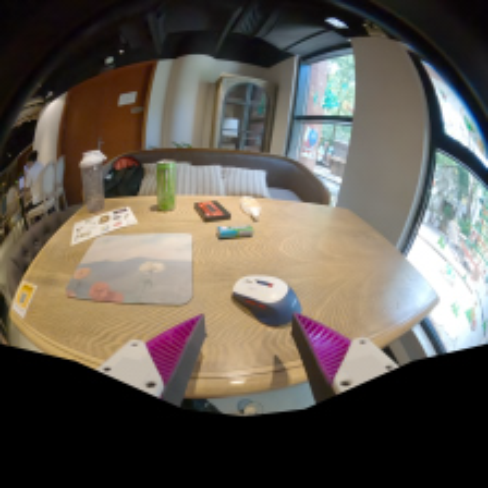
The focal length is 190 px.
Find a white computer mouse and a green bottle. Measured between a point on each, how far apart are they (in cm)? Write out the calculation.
White computer mouse: at (269, 299), depth ≈ 25.1 cm
Green bottle: at (166, 171), depth ≈ 47.6 cm
Gap in the image plane ≈ 37.6 cm
Depth gap = 47.6 − 25.1 = 22.5 cm
Straight-line distance = √(gap in the image plane² + depth gap²) = √(37.6² + 22.5²) = 43.8 cm
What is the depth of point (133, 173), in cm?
123.5
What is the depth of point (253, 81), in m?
1.962
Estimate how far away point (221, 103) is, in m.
2.059
